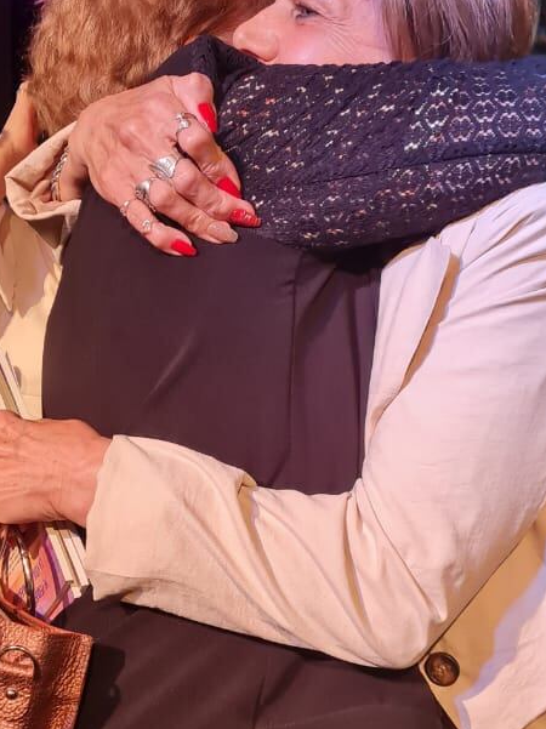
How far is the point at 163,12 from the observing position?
113cm

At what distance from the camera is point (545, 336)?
82cm

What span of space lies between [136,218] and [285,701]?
0.43 meters

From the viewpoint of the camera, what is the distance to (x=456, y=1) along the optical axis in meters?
0.98

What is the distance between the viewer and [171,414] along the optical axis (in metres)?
0.86

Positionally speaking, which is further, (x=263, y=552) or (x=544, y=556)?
(x=544, y=556)

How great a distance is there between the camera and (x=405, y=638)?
2.55ft

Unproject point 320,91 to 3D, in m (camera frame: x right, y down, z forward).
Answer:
(0.04, -0.23, 0.89)

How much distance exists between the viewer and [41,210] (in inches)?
41.0

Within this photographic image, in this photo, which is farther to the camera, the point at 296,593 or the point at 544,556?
the point at 544,556

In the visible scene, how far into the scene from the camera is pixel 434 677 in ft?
3.09

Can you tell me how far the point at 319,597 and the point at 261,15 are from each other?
623 mm

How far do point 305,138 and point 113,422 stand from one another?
30 centimetres

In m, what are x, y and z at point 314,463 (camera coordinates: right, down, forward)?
(0.04, 0.08, 0.86)

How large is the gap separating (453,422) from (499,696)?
1.03 ft

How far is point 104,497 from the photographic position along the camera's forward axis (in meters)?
0.80

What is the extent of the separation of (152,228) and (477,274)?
28cm

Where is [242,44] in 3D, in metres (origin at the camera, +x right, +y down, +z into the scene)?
(-0.03, -0.33, 1.06)

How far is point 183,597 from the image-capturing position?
801 millimetres

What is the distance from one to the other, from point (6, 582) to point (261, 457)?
0.29 m
